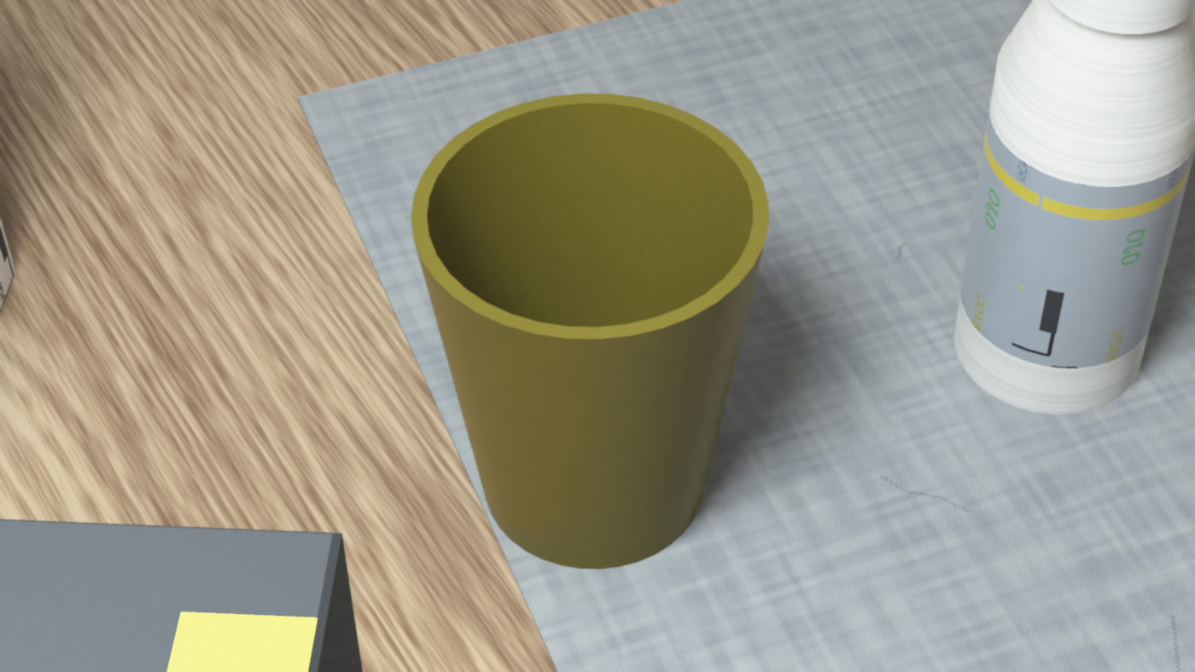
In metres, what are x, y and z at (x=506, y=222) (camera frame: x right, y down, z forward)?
(-0.018, -0.023, 0.446)

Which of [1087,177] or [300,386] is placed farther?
[300,386]

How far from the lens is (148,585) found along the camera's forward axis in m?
0.218

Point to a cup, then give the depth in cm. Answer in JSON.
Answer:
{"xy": [591, 253], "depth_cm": 45.9}

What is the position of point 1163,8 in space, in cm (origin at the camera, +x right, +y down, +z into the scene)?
(10.6, -6.1, 41.2)

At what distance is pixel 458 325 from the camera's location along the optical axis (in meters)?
0.405

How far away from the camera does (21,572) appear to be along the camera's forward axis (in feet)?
0.720

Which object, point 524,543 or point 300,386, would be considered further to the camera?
point 300,386

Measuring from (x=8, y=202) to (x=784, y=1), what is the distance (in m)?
0.208

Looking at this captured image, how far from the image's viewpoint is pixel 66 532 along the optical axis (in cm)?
22.3

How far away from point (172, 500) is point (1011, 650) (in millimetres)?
179

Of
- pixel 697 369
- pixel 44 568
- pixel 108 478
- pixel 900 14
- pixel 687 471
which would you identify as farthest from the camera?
pixel 900 14

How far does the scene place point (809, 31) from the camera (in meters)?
0.577

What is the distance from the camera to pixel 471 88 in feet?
1.846

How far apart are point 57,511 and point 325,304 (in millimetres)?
80

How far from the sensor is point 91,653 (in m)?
0.213

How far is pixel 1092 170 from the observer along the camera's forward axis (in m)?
0.432

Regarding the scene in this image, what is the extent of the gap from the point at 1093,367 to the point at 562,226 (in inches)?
4.73
